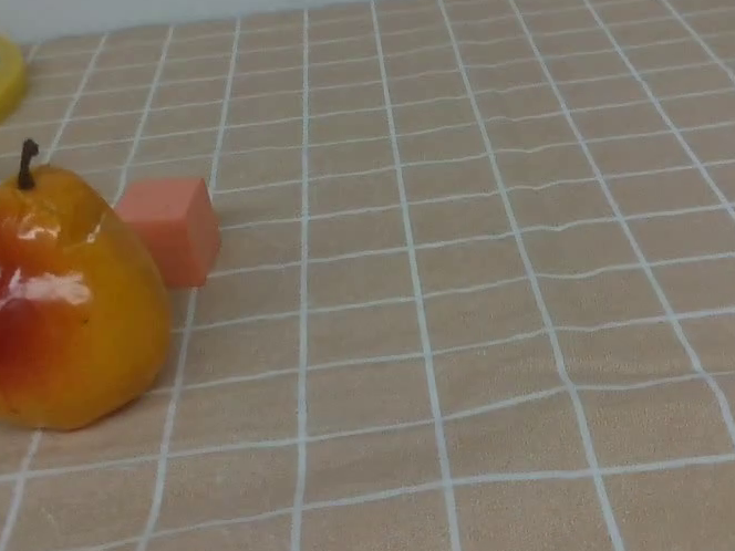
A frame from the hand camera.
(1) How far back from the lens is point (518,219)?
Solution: 0.447 m
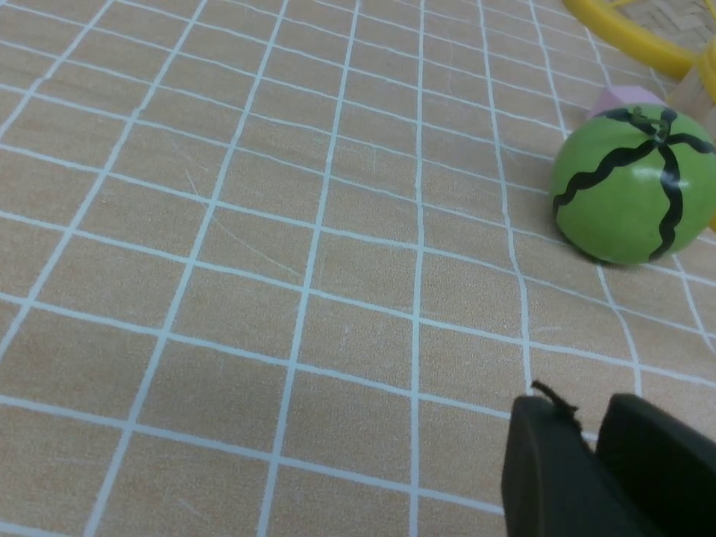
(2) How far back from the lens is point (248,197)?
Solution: 0.309 m
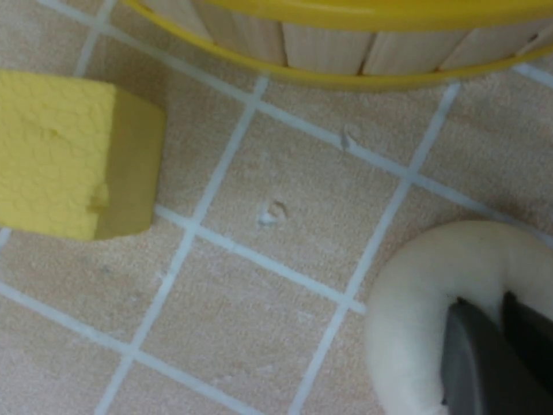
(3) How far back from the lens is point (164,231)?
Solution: 0.149 m
